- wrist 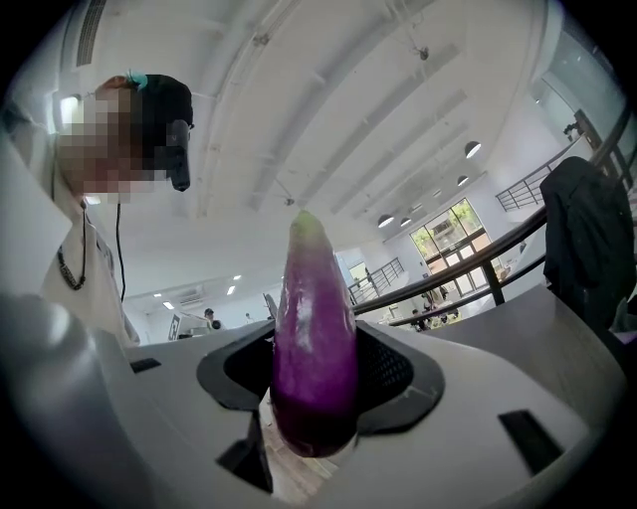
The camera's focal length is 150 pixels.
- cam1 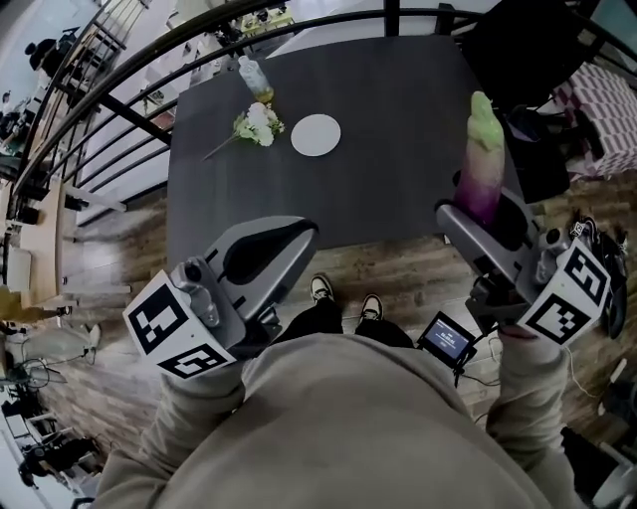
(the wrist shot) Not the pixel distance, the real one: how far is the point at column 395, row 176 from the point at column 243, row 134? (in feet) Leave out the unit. 15.1
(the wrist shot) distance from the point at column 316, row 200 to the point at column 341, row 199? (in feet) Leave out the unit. 3.2
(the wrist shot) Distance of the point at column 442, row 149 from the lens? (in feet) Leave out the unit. 11.3
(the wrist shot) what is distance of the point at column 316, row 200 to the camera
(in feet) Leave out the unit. 14.3
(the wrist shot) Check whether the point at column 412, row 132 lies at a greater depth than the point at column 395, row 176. no
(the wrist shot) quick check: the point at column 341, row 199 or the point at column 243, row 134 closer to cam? point at column 243, row 134
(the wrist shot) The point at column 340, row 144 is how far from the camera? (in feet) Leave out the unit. 9.3
